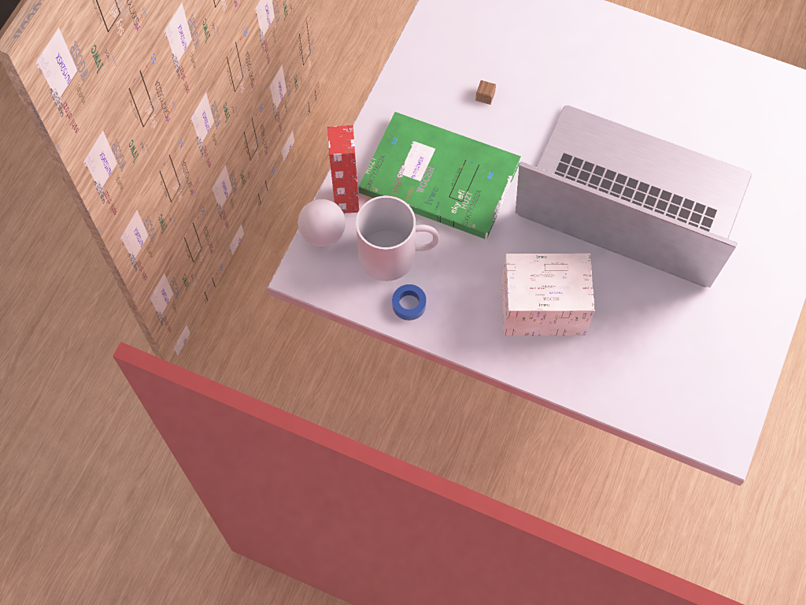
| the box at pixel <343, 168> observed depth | 6.0 feet. |
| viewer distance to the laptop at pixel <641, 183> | 6.5 feet. |
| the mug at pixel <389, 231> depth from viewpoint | 6.4 feet. |
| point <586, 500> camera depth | 8.1 feet. |
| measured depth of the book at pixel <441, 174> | 6.5 feet. |
